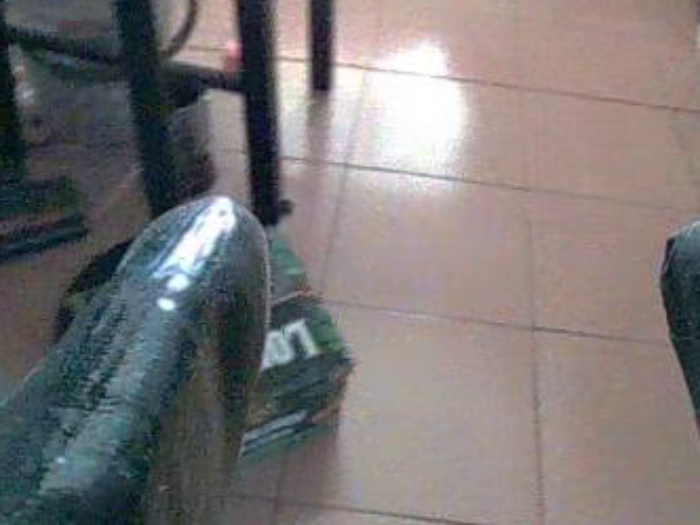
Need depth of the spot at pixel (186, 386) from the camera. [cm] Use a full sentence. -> The spot at pixel (186, 386) is at a depth of 7.0 cm.
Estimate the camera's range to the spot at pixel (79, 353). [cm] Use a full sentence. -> Looking through the camera, the spot at pixel (79, 353) is about 6.9 cm away.
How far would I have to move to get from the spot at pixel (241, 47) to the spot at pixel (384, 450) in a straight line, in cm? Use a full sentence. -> The spot at pixel (241, 47) and the spot at pixel (384, 450) sit about 45.9 cm from each other.
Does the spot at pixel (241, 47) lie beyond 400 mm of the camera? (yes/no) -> yes
